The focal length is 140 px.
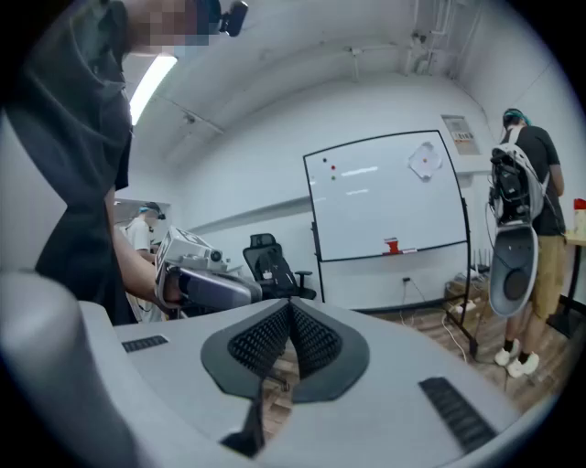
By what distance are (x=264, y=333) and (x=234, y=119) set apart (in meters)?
3.038

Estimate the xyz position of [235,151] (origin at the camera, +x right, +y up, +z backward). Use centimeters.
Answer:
(-96.2, 139.0, -201.7)

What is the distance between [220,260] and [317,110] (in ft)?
6.957

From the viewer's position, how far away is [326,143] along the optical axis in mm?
1425

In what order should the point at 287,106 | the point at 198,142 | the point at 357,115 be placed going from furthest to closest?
the point at 198,142, the point at 287,106, the point at 357,115

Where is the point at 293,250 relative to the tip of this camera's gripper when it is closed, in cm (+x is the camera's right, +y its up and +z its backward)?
(1.2, -16.7, -164.0)

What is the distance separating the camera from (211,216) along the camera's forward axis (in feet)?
7.523

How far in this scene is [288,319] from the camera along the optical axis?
0.094m

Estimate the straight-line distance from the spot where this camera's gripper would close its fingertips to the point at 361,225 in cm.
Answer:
97.8

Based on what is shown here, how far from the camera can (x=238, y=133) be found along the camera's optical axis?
199.5 cm

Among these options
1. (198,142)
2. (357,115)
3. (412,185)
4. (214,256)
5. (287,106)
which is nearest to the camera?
(214,256)

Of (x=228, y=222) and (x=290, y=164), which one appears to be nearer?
(x=290, y=164)

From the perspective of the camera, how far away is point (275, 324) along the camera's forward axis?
8.2 cm

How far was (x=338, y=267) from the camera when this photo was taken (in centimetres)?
154.1

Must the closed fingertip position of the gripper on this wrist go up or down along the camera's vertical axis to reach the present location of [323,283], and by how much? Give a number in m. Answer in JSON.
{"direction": "down", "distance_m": 0.566}

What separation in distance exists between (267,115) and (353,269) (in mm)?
2524

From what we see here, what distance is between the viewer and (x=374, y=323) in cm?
6.2

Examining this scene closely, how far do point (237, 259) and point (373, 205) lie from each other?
6.647 ft

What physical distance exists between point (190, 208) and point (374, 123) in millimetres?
3548

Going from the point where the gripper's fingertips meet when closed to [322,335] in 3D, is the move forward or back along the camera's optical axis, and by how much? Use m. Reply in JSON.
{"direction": "back", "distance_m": 0.043}

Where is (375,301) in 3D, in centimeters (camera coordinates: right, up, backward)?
(96.8, -79.1, -137.6)

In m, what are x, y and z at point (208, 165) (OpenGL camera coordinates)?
(-1.691, 1.358, -2.335)

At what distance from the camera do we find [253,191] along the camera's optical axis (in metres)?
1.877

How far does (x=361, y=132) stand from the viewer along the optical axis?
49.03 inches

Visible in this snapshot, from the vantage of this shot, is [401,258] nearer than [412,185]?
No

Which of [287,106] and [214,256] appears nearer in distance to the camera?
[214,256]

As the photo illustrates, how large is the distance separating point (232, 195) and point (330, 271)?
1839mm
